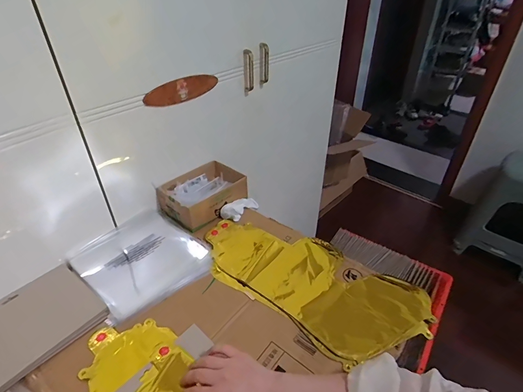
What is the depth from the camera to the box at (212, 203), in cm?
77.4
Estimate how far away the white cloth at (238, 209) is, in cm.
77.2
